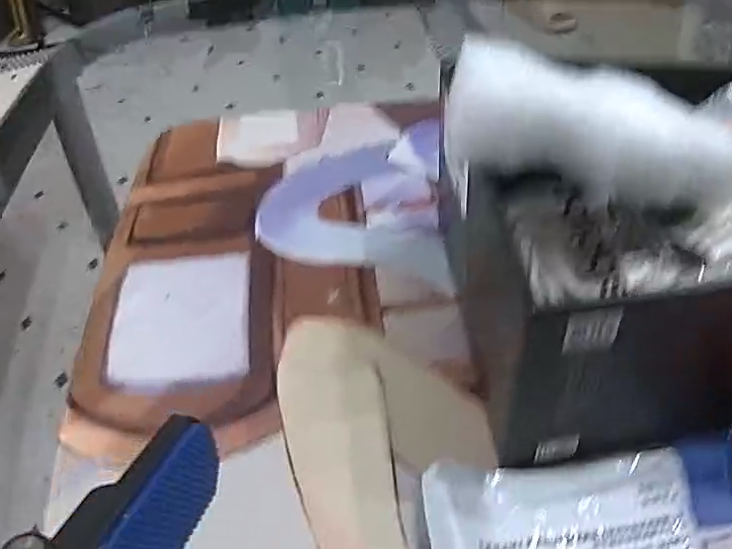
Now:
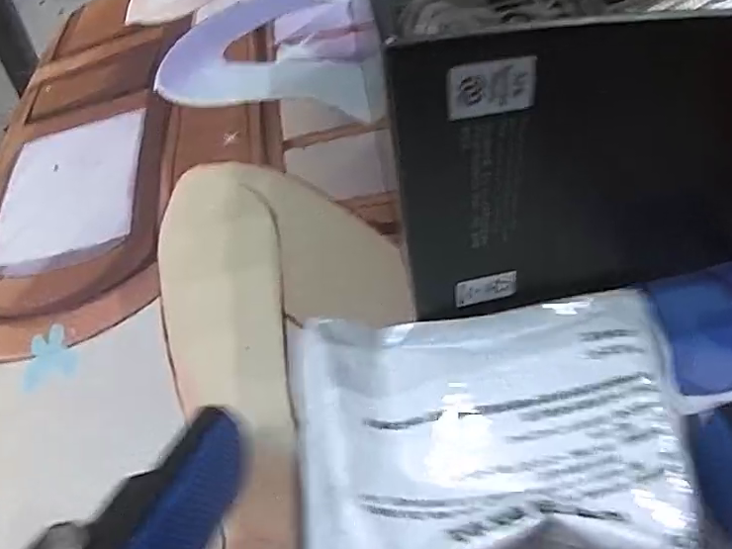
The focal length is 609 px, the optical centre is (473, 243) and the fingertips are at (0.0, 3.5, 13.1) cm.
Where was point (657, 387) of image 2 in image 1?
[684, 524]
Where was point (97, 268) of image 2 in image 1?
[219, 398]
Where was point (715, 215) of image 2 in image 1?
[728, 396]
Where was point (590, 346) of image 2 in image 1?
[639, 496]
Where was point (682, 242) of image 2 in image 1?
[702, 415]
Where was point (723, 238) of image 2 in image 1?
out of view
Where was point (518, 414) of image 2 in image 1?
[590, 542]
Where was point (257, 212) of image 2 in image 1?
[364, 368]
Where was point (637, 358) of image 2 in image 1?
[671, 504]
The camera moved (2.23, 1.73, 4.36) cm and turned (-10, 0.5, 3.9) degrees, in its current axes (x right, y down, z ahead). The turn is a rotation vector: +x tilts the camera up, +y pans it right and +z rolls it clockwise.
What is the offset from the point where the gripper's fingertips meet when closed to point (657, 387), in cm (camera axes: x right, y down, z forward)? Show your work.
Same point in image 1: (684, 524)
Lens distortion: too large to triangulate
Estimated depth ≈ 11.9 cm
Right of the camera ≈ 3.8 cm
Down from the camera ≈ 3.0 cm
Offset = (right, down, depth) - fingertips = (3.8, 3.0, 11.9) - (0.0, 3.5, 13.1) = (3.8, -0.5, -1.2) cm
Is that point where the fingertips would close? maybe
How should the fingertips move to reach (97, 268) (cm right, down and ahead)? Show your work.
Same point in image 1: (219, 398)
Lens distortion: too large to triangulate
Estimated depth ≈ 14.5 cm
Right of the camera ≈ -10.4 cm
Down from the camera ≈ 0.7 cm
Offset = (right, down, depth) - fingertips = (-10.4, 0.7, 14.5) - (0.0, 3.5, 13.1) = (-10.4, -2.8, 1.4) cm
Is that point where the fingertips would close? no
